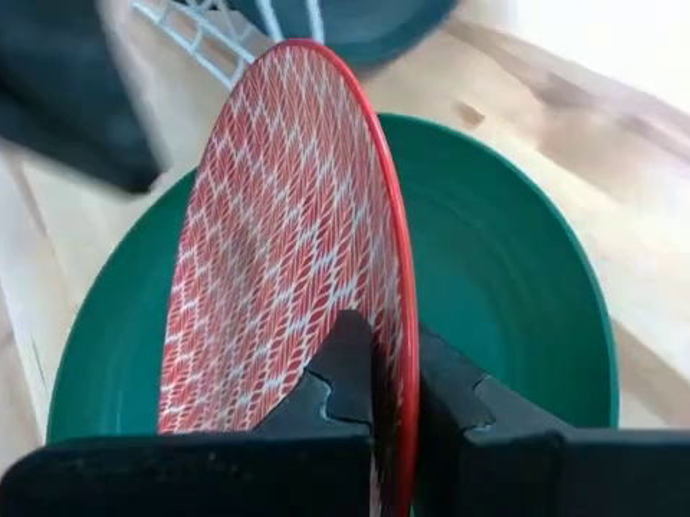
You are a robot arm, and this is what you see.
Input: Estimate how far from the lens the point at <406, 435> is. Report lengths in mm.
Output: around 72 mm
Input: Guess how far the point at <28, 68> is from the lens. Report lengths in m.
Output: around 0.105 m
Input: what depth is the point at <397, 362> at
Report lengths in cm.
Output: around 7.9 cm
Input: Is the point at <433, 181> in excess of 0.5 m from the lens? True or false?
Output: false
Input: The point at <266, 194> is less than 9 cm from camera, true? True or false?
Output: false
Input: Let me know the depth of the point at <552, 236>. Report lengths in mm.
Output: around 185 mm
